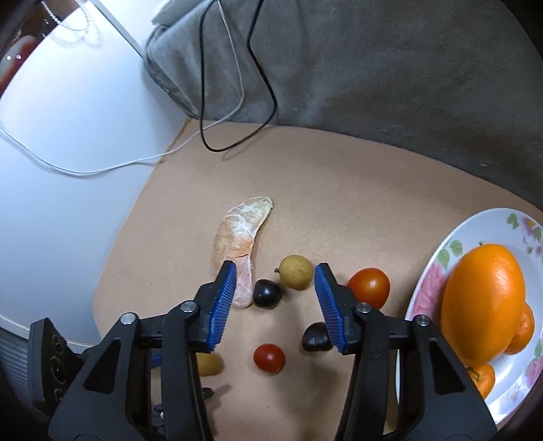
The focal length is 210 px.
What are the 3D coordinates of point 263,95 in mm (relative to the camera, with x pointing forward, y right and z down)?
(224, -11, -144)

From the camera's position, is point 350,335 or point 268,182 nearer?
point 350,335

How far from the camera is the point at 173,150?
347 millimetres

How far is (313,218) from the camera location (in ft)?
0.598

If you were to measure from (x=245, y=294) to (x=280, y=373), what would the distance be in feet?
0.245

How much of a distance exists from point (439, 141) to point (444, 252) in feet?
0.331

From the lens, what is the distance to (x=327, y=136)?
0.218m

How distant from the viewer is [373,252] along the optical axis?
14.7cm

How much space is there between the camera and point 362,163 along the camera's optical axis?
0.185 meters

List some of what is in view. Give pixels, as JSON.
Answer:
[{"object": "big orange", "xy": [484, 302]}]

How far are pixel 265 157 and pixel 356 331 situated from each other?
212 mm

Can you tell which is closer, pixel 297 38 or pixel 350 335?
pixel 350 335

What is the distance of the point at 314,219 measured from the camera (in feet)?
0.595

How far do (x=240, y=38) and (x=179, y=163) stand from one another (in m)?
0.234

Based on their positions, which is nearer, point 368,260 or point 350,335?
point 350,335

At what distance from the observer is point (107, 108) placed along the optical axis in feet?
0.764

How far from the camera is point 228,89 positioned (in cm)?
24.1

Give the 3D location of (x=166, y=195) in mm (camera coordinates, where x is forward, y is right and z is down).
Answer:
(297, -166, -28)
